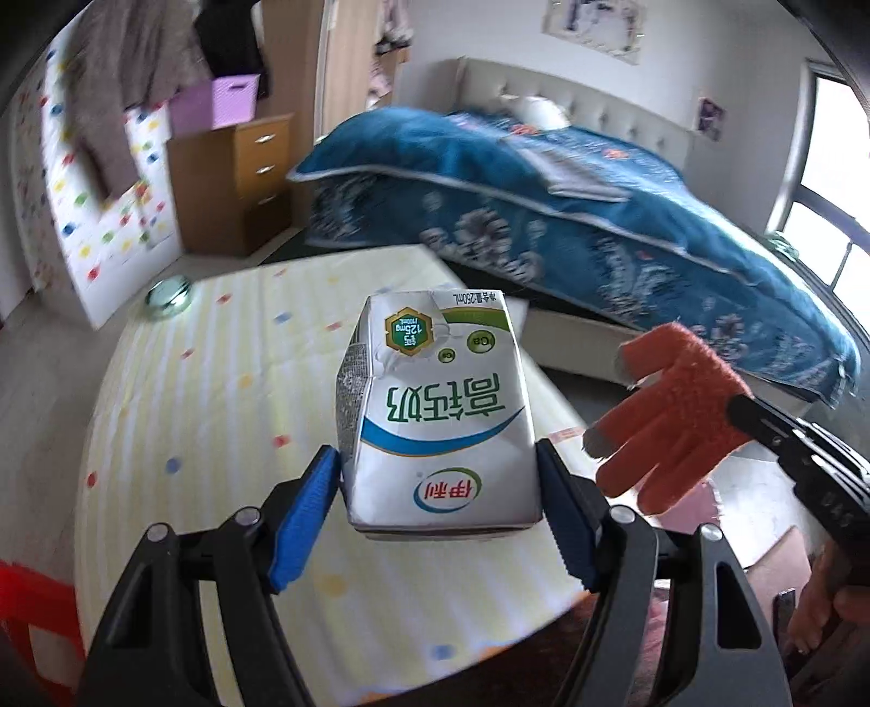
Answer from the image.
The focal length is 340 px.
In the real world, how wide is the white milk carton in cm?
7.0 cm

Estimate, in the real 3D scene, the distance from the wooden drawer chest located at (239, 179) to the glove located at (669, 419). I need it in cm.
144.1 cm

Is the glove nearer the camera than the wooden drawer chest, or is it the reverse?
the glove

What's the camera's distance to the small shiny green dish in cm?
30.2 cm

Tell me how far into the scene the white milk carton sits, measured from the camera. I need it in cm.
11.5 cm

